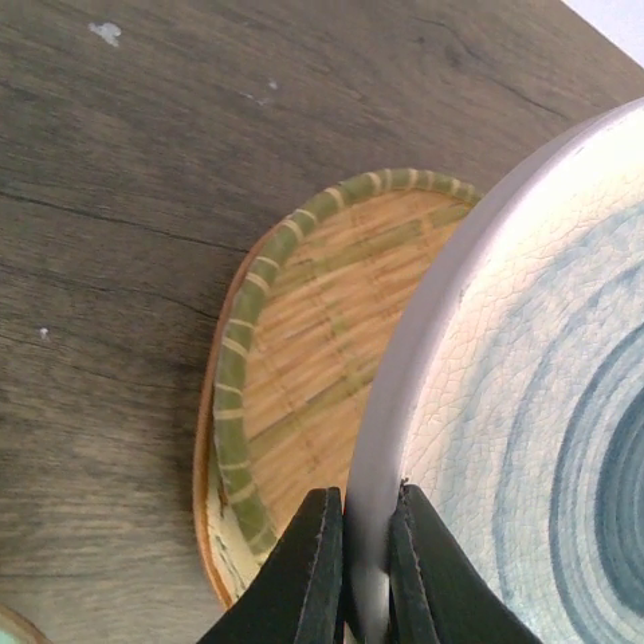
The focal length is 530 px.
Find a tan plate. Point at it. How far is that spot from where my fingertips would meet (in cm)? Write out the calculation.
Where the fingertips would meet: at (365, 517), depth ≈ 9.5 cm
Tan plate: at (319, 294), depth ≈ 18.4 cm
Ahead = object depth - fingertip depth = 18.4 - 9.5 = 8.9 cm
Right of the fingertips ≈ -1.5 cm
Down from the fingertips ≈ -4.6 cm
Straight-line distance = √(ahead² + right² + down²) = √(8.9² + (-1.5)² + (-4.6)²) = 10.1 cm
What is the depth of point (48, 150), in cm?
16.8
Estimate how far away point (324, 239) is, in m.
0.182
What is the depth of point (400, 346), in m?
0.085
